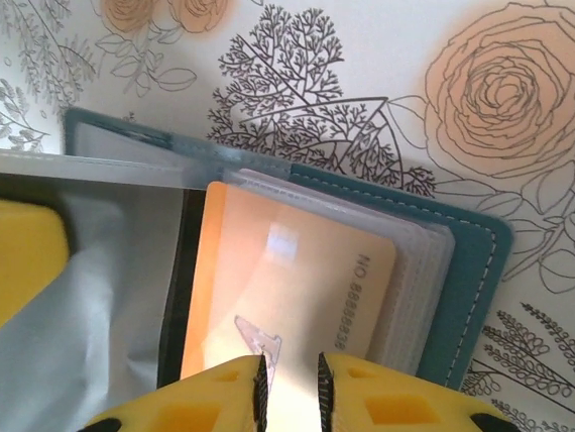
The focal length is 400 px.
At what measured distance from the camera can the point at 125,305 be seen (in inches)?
4.30

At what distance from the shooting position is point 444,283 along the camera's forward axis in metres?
0.096

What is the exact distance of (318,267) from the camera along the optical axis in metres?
0.095

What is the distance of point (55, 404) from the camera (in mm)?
108

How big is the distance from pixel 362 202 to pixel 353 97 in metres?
0.030

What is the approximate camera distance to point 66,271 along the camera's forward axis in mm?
99

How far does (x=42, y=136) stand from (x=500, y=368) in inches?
8.66

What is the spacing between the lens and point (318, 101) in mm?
116

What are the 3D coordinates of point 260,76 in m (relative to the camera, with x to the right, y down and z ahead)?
(-0.009, -0.045, 0.127)

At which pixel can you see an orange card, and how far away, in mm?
[296, 273], 98 mm

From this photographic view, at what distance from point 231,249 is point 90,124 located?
4.30 inches

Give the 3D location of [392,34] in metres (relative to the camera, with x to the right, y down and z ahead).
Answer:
(0.028, -0.048, 0.104)

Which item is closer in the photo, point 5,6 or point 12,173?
point 12,173

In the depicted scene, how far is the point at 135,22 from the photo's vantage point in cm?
15.7

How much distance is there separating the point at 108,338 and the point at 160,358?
0.019 meters

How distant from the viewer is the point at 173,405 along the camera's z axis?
0.068 meters

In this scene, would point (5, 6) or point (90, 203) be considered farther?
point (5, 6)

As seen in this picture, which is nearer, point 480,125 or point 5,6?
point 480,125

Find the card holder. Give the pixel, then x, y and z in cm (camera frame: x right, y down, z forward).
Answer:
(467,283), at (4.4, 1.6, 9.5)
